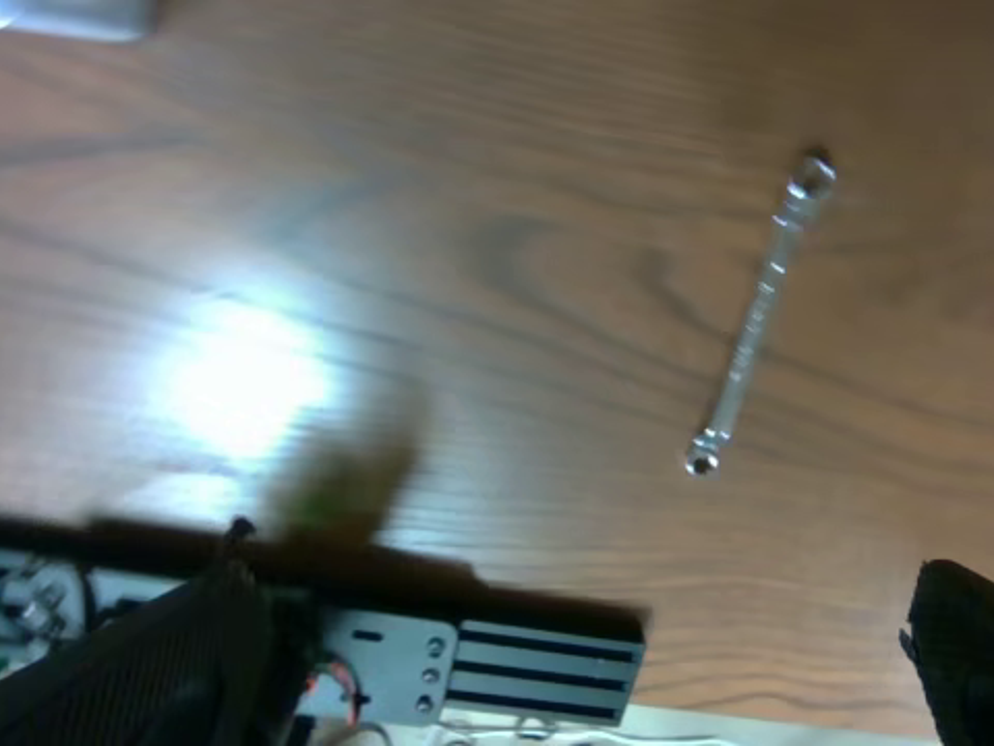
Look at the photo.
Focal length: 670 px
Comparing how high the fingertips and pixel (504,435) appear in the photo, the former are lower.
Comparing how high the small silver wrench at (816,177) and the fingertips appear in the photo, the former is higher.
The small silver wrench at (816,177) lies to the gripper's right.
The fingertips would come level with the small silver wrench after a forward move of 0.253 meters.
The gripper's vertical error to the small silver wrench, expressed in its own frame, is 0.023 meters up.
